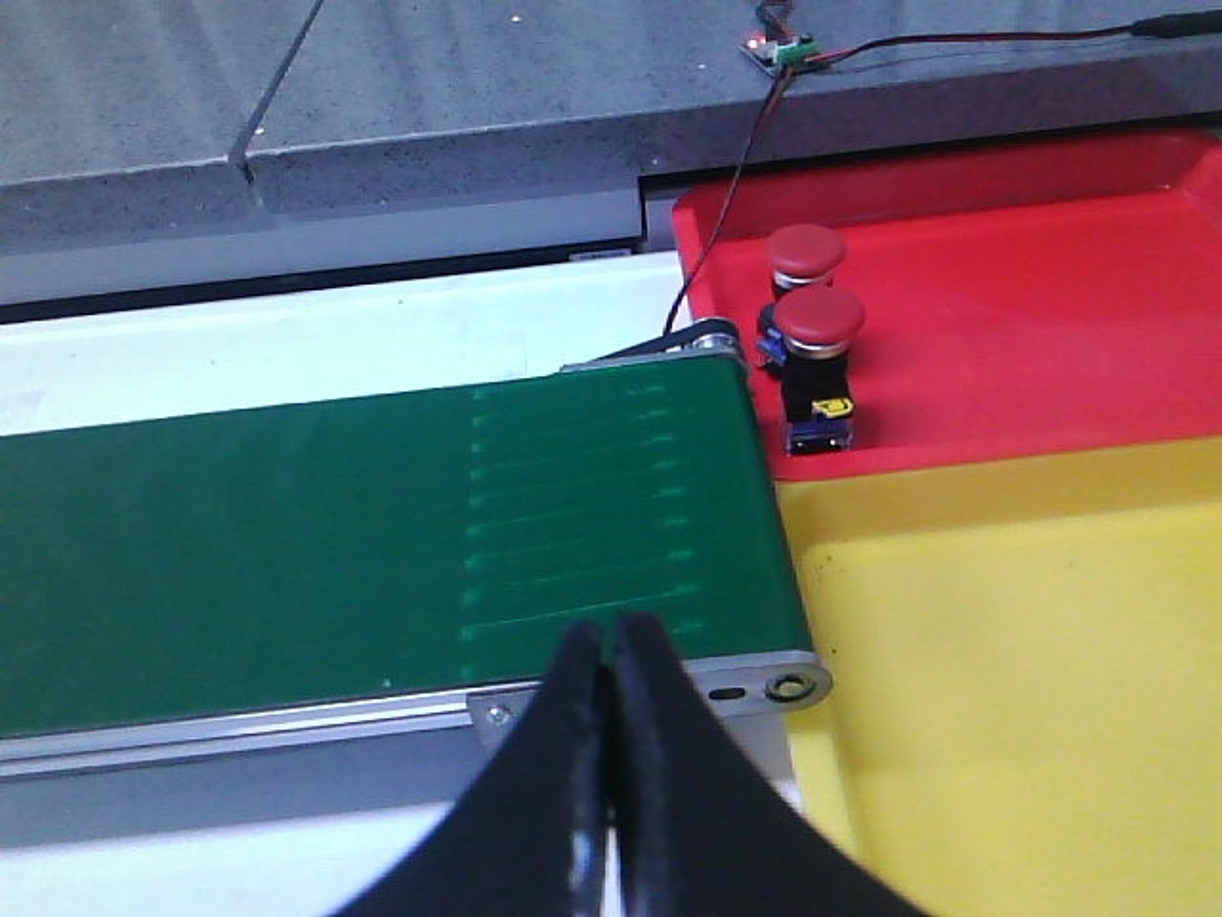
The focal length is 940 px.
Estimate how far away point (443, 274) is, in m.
0.603
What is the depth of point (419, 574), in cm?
33.2
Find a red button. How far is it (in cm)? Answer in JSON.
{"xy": [821, 316], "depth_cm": 39.9}
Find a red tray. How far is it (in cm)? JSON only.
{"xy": [1037, 281], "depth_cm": 52.5}
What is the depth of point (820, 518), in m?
0.401
